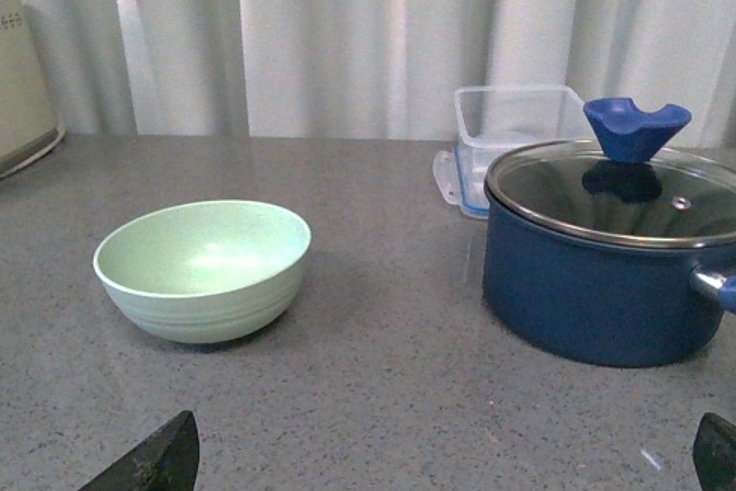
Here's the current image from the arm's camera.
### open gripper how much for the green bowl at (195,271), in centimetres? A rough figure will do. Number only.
12

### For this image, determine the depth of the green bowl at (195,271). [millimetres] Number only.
435

